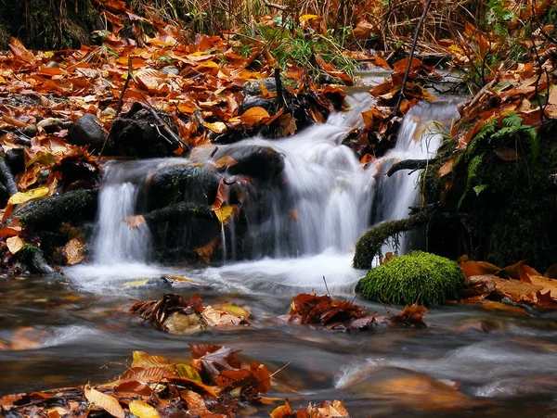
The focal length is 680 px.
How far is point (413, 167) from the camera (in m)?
4.60
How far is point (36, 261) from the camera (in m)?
4.64
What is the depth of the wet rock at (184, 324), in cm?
310.5
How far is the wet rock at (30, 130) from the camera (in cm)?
620.7
